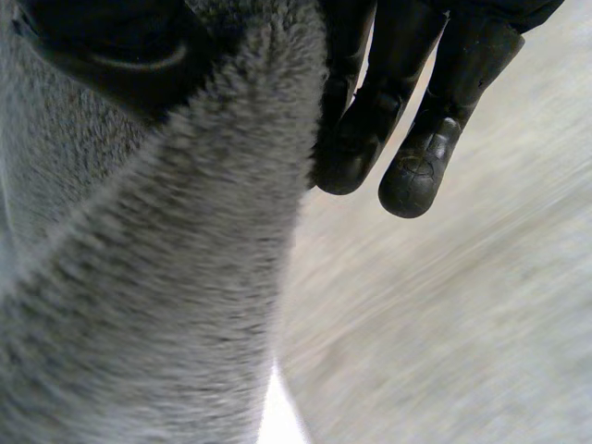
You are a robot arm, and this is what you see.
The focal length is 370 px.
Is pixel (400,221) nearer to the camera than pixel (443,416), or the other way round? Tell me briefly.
Comparing pixel (443,416) with pixel (400,221), the nearer to the camera is pixel (443,416).
